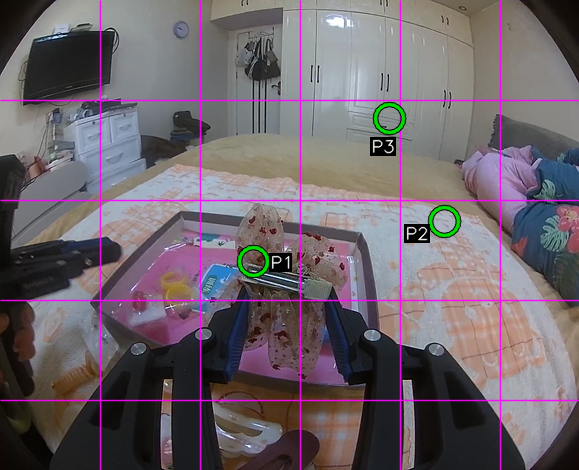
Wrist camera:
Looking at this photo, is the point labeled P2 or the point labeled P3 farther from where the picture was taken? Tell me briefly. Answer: I'd go with the point labeled P3.
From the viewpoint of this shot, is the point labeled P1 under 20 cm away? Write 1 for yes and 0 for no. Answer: 1
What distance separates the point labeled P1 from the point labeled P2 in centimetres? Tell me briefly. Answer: Around 52.5 cm, point to point.
